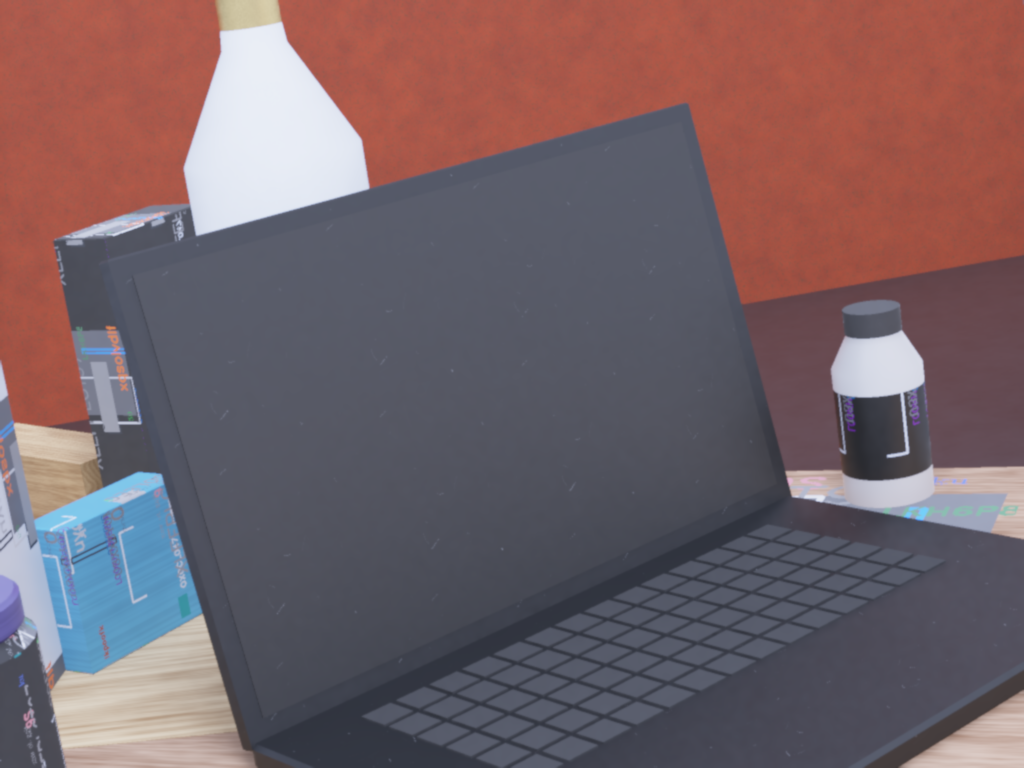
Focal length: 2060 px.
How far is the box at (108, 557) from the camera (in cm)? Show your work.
True size ≈ 8.2 cm
Endpoints: (90, 494), (136, 650)
Size in the image = √((136 − 90)² + (650 − 494)²) = 163 px
Distance from the camera = focal length × true size / size in the image = 2060 × 8.2 / 163 = 103.6 cm
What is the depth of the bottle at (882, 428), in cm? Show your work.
True size ≈ 10.8 cm
Endpoints: (870, 301), (890, 506)
Size in the image = √((890 − 870)² + (506 − 301)²) = 206 px
Distance from the camera = focal length × true size / size in the image = 2060 × 10.8 / 206 = 108.0 cm
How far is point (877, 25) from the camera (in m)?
4.619
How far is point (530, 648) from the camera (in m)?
0.930
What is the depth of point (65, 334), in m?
4.505
